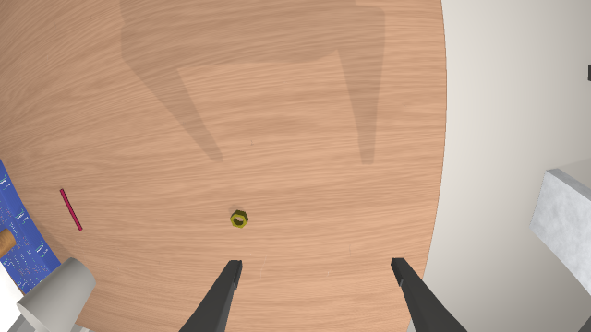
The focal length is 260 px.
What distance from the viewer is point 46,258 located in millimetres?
251

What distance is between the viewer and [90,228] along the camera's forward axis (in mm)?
236

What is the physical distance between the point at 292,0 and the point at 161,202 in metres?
0.196

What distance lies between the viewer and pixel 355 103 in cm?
17.6

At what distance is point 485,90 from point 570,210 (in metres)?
0.724

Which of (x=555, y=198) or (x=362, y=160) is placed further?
(x=555, y=198)

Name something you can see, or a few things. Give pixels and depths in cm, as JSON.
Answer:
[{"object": "nut", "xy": [241, 216], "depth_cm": 20.7}, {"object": "cup", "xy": [58, 298], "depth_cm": 19.9}, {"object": "cylinder", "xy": [8, 241], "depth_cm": 25.5}]

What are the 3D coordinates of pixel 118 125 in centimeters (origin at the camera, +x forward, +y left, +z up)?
(18.9, 15.1, 3.4)

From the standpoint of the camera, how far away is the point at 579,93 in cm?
73.8

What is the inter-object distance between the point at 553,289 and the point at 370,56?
103.87 inches

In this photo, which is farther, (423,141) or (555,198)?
(555,198)

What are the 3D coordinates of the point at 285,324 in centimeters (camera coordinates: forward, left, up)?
(27.2, 1.1, -18.6)

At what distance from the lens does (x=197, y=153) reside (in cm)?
19.5

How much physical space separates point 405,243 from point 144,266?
0.276m

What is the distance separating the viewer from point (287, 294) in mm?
250

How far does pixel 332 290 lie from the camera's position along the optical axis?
0.245 m

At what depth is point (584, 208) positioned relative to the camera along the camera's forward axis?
632 mm

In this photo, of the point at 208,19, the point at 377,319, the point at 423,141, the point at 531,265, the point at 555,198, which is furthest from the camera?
the point at 531,265
